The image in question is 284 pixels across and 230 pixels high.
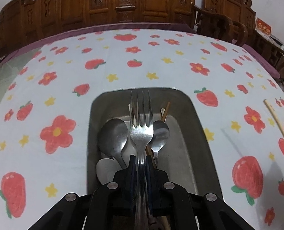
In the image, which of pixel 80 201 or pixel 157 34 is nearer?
pixel 80 201

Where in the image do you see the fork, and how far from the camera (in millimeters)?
[142,129], 145 millimeters

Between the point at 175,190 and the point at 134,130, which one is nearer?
the point at 175,190

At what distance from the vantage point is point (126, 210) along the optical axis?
0.203 ft

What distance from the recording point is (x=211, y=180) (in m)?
0.116

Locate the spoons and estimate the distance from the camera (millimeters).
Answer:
(113, 139), 153 millimeters

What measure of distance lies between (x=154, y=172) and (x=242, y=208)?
16.8 cm

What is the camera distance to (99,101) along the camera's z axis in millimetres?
160

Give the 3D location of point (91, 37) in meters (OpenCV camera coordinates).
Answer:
(-0.189, -0.298, 0.432)

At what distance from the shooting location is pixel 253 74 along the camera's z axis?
35.5 centimetres

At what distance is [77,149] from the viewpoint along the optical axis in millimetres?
173

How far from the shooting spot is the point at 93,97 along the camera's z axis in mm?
236

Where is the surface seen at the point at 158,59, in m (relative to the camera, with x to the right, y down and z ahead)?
(0.042, -0.141, 0.325)

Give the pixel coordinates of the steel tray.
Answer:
(199, 129)

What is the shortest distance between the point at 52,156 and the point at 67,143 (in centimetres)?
3.3

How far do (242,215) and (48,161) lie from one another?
0.298 m

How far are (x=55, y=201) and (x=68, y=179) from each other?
40mm

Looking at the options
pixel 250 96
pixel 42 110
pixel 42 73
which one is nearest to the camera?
pixel 42 110

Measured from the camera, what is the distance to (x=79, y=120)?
205mm

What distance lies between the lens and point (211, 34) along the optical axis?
72.0cm
